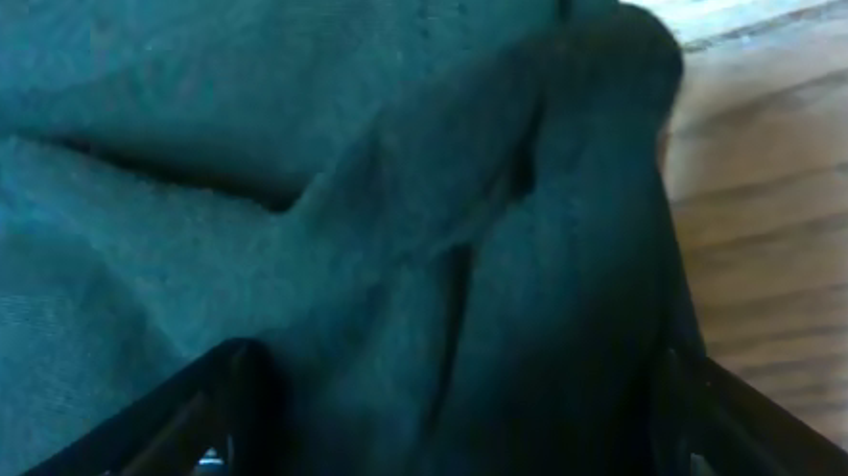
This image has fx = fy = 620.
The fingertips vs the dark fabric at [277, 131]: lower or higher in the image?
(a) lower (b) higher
a
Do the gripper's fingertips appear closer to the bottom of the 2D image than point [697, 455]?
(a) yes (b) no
b
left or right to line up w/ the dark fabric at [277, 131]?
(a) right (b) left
b
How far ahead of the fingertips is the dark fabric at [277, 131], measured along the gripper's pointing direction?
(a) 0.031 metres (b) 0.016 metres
a
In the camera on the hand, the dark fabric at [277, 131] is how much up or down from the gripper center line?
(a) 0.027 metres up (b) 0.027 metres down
a
